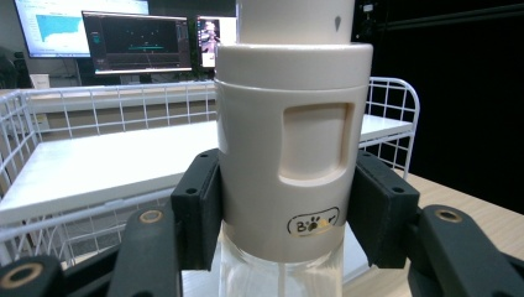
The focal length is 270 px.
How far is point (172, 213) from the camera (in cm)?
6.8
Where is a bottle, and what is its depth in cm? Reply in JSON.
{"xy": [293, 69], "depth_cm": 6.1}
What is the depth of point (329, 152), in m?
0.072
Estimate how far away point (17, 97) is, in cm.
23.6
